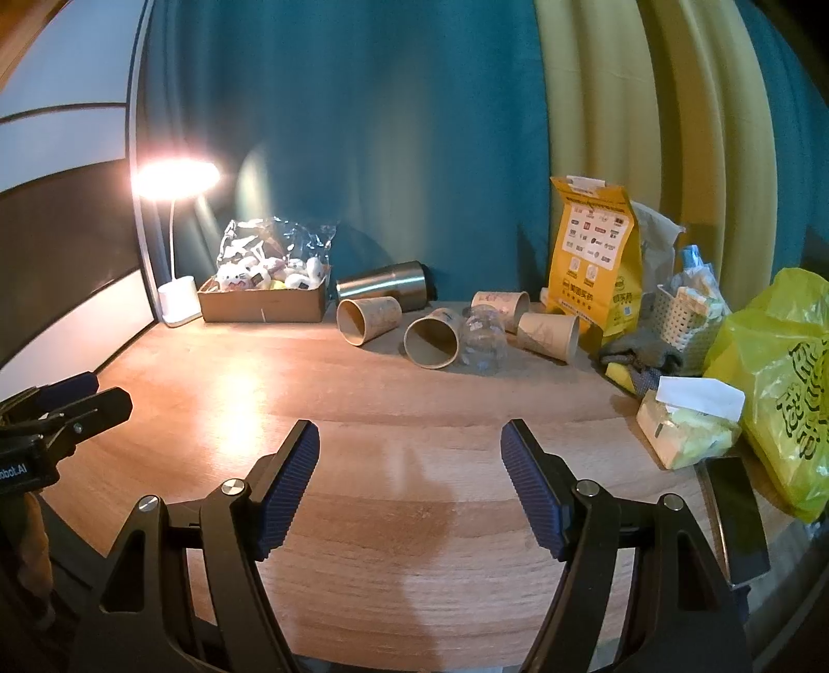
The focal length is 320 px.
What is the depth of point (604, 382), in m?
0.375
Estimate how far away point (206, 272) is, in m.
0.584
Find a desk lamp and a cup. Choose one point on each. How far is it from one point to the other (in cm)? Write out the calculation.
Desk lamp: pixel (171, 180), depth ≈ 40.2 cm
Cup: pixel (372, 323), depth ≈ 45.5 cm
Difference in the image plane ≈ 46.1 cm
Depth difference = 45.5 − 40.2 = 5.3 cm
Total distance = √(difference in the image plane² + depth difference²) = √(46.1² + 5.3²) = 46.4 cm
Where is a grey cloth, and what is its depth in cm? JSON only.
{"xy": [648, 358], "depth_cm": 31.4}
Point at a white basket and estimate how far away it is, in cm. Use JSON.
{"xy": [677, 325], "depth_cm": 33.6}
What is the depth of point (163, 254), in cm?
56.1
